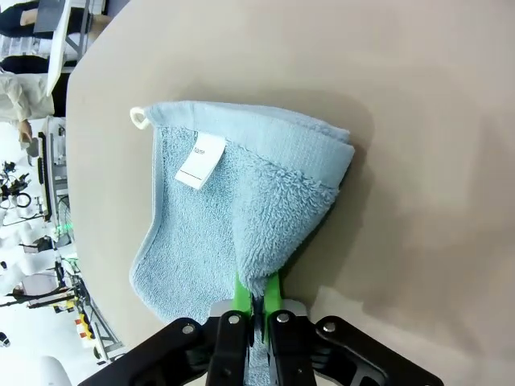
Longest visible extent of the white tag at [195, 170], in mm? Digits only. 35
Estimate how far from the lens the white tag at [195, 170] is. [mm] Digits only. 178
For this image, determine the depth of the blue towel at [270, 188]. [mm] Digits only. 136
